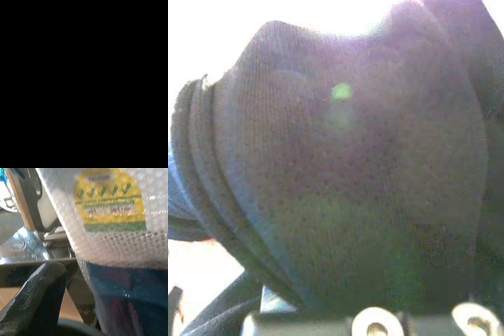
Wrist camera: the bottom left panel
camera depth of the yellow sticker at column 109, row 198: 20.6 centimetres
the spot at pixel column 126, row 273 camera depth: 28.7 centimetres
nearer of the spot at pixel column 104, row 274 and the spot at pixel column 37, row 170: The spot at pixel column 37, row 170
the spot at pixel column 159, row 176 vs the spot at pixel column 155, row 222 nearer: The spot at pixel column 159, row 176
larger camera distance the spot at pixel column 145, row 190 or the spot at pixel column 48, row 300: The spot at pixel column 145, row 190
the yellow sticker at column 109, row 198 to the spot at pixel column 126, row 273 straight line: 12.8 centimetres
